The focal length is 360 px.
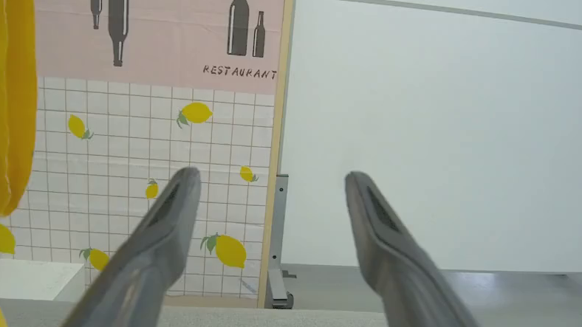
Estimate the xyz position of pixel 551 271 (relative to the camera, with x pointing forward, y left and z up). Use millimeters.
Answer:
(1277, -858, -356)

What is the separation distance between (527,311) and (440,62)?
83.3 centimetres

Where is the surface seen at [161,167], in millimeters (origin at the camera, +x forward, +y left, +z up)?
(857, 311, -10)

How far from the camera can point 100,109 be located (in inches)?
31.86

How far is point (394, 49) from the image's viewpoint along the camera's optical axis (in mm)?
1043

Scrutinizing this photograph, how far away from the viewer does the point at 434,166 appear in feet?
3.74

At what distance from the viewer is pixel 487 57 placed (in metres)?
1.08

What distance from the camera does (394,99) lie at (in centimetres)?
107.7

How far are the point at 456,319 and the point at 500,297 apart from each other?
57.21 inches

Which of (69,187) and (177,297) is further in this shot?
(177,297)

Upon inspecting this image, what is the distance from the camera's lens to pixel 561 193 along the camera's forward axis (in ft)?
3.98

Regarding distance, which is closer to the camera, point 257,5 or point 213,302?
point 257,5

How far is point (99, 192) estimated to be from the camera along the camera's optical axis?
0.85m

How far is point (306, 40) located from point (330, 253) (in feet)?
2.12

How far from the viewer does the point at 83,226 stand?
0.87 meters

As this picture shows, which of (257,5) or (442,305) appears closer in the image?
(442,305)

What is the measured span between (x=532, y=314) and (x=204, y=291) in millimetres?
1018

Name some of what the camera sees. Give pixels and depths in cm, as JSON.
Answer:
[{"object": "pink restaurant poster", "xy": [156, 21], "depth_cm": 78.1}, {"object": "white partition", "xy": [473, 125], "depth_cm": 112.5}]
